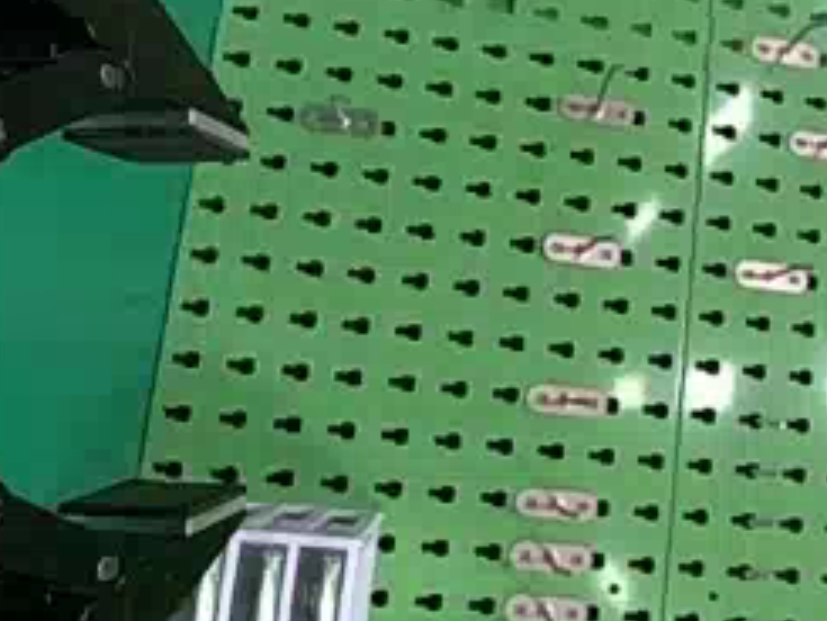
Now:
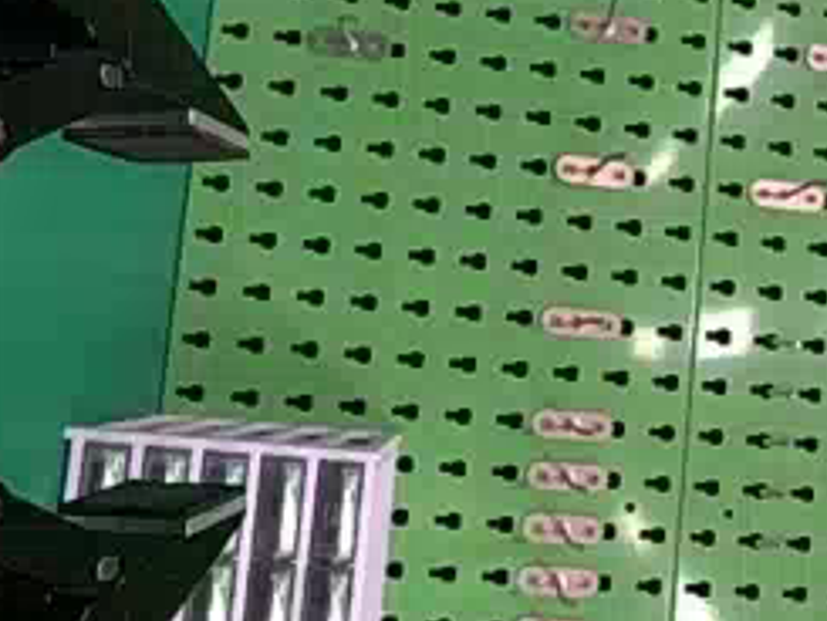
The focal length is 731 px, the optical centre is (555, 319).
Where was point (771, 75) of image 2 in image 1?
[755, 159]
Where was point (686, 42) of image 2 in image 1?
[673, 126]
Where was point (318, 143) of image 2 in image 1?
[307, 217]
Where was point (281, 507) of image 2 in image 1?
[259, 596]
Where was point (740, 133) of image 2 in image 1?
[726, 214]
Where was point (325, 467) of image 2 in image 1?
[306, 554]
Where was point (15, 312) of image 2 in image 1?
out of view
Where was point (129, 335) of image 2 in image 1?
[109, 412]
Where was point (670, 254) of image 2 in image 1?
[656, 333]
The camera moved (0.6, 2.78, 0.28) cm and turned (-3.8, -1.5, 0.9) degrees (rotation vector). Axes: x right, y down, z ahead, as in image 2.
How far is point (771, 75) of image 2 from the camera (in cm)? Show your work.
Match in image 1: (755, 159)
Lens distortion: small
Corrected for the turn = (755, 159) rotated by (3.8, 1.5, -0.9) degrees = (776, 103)
Parallax in y = 103 - 75 = 28 px
Pixels from centre = 103 - 319 = -216 px
Depth = (focal length * move down - pixels from centre * move ahead) / parallax = (731 * 2.78 - (-216) * 0.28) / 28 = (2032.18 - (-60.48)) / 28 = 2092.66 / 28 = 74.7 cm
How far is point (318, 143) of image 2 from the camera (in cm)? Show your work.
Match in image 1: (307, 217)
Lens distortion: small
Corrected for the turn = (307, 217) rotated by (3.8, 1.5, -0.9) degrees = (324, 172)
Parallax in y = 172 - 143 = 29 px
Pixels from centre = 172 - 319 = -147 px
Depth = (focal length * move down - pixels from centre * move ahead) / parallax = (731 * 2.78 - (-147) * 0.28) / 29 = (2032.18 - (-41.16)) / 29 = 2073.34 / 29 = 71.5 cm
